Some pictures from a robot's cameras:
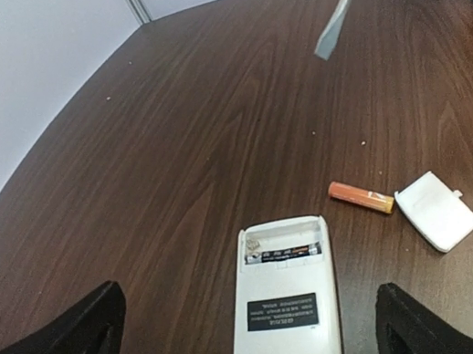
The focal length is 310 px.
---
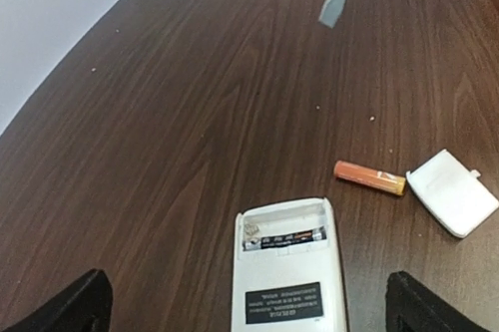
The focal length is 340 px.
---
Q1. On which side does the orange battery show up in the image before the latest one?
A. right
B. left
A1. A. right

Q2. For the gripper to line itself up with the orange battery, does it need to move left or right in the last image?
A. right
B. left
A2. A. right

